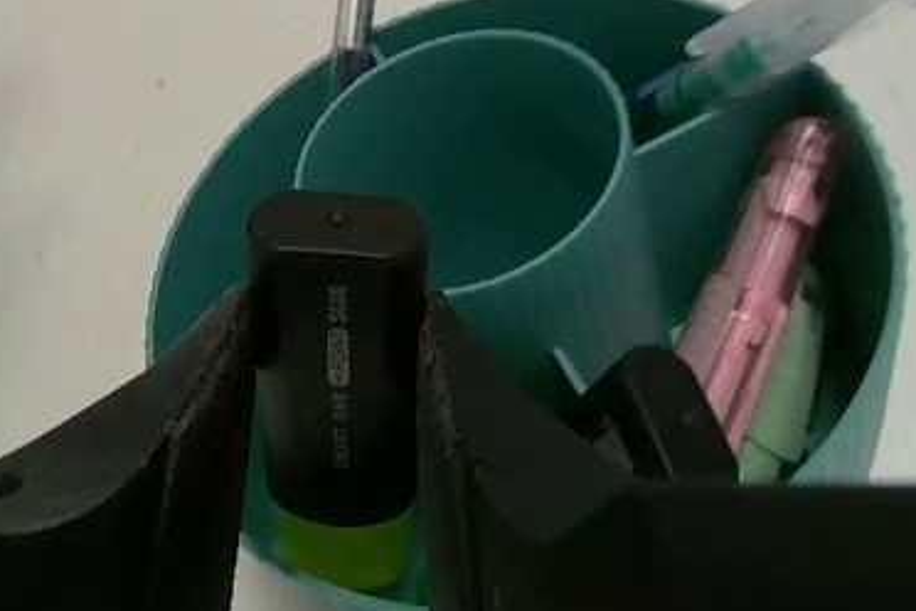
The gripper tips — how far from the black-green highlighter at (336, 254), in cm? No need to be exact.
2
The gripper tips — how far from the teal organiser at (685, 181), in cm? No need to be exact.
9
